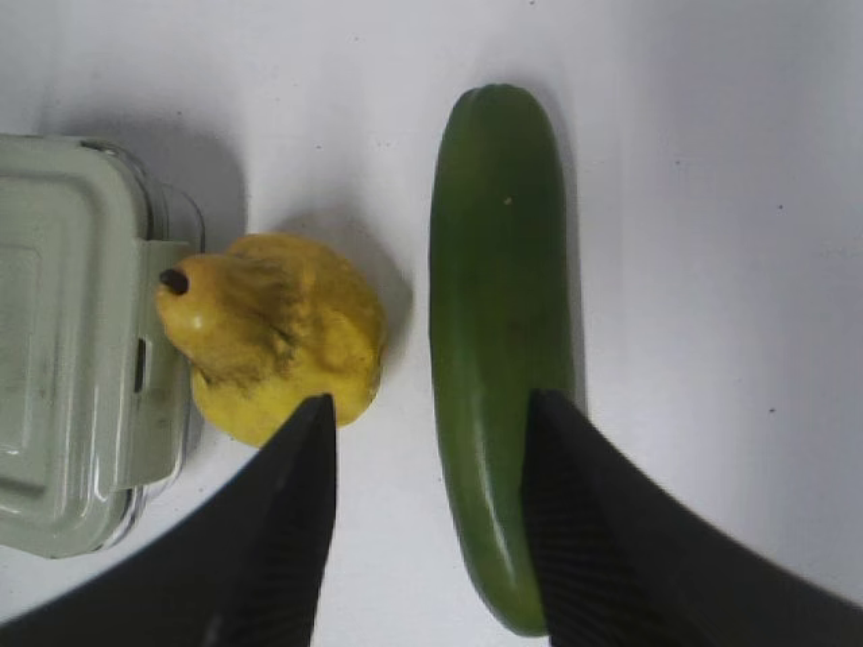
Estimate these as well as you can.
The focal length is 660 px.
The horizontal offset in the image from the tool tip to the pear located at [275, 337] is 1.7 inches to the left.
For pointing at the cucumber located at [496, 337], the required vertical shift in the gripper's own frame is down.
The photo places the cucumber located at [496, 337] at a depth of 7.9 inches.
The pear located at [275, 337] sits 7.8 inches from the camera.
